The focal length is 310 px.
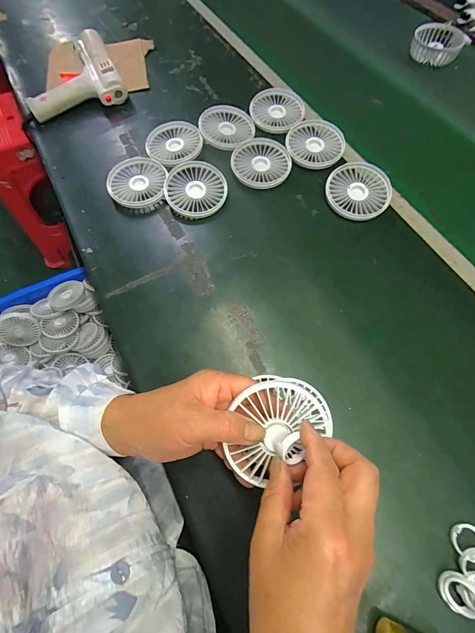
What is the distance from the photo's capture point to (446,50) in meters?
0.573

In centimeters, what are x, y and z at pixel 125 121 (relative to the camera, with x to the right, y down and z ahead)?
(-19.6, -34.0, 54.8)

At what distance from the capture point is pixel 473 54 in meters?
0.571

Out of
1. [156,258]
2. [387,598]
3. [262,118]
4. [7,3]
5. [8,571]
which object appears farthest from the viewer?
[7,3]

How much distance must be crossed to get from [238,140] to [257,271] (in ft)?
0.766

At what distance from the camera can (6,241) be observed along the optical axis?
134.0 centimetres

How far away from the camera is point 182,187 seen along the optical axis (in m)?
0.464

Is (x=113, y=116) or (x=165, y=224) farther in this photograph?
(x=113, y=116)

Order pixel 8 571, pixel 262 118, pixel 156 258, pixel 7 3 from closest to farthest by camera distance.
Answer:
pixel 8 571
pixel 156 258
pixel 262 118
pixel 7 3

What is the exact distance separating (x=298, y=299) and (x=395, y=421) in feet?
0.560

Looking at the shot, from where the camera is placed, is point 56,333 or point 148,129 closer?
point 148,129

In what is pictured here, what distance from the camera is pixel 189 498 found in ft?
1.021

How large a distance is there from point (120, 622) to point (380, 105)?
74.4 cm

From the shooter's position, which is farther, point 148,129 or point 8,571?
point 148,129

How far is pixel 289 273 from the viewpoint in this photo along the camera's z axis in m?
0.404

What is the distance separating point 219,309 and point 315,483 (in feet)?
0.769

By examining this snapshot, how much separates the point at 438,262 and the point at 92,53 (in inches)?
26.32

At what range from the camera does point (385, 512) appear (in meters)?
0.296

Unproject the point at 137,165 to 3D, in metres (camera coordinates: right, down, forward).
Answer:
(-0.155, -0.234, 0.485)

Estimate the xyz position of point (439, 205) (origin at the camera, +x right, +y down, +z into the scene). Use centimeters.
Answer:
(29.9, -16.5, 46.5)

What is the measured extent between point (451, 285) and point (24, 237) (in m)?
1.555

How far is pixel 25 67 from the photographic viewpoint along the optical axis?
0.614m

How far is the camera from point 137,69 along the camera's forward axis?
1.955ft
